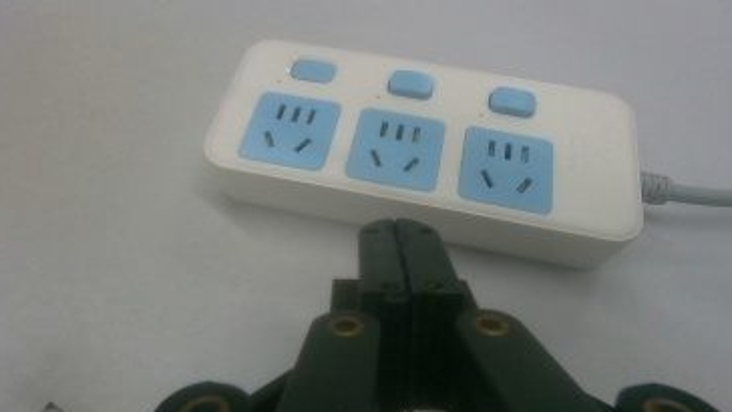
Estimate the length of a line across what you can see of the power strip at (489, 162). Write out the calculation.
Actual size: about 16.5 cm
Endpoints: (218, 115), (640, 189)
Size in the image = sqrt((640 - 218)^2 + (189 - 115)^2) = 428 px
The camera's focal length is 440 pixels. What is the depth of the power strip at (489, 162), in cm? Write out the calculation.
Distance from the camera = focal length * actual size / size in the image = 440 * 16.5 / 428 = 17.0 cm
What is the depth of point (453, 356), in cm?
7.4
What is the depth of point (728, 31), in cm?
24.3
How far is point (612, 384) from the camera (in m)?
0.161
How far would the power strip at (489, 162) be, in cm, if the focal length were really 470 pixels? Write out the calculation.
Distance from the camera = focal length * actual size / size in the image = 470 * 16.5 / 428 = 18.1 cm
